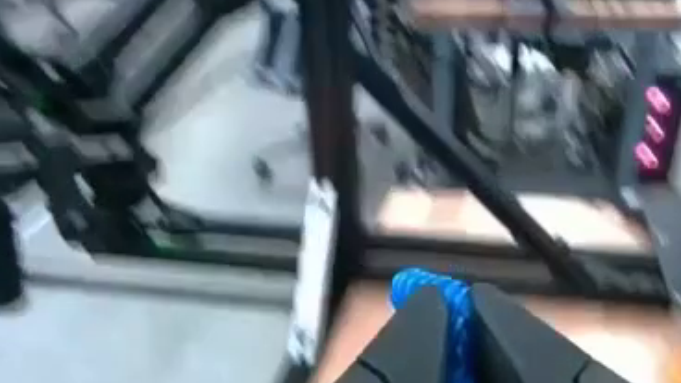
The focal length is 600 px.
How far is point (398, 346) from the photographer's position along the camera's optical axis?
3.04 inches

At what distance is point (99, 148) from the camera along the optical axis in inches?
22.75

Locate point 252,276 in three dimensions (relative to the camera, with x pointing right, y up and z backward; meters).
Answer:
(-0.088, -0.088, -0.631)

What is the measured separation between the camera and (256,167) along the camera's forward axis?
2.542 meters

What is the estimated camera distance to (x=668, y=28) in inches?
58.69

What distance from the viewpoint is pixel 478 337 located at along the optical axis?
92 mm

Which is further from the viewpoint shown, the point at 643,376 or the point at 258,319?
the point at 258,319

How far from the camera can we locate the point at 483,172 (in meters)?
0.504

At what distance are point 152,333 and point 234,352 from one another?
0.899 ft

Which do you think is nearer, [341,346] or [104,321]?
[341,346]

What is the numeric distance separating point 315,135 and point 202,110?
107.51 inches

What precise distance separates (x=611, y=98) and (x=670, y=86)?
1.161 ft

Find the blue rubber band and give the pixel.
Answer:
(459, 350)

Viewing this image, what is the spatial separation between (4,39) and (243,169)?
202.3 centimetres

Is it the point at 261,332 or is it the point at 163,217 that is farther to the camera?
the point at 261,332

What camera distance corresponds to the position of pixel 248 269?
631 millimetres

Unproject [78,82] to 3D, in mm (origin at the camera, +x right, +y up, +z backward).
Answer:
(-224, 94, -550)

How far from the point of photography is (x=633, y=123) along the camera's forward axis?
2.094 m
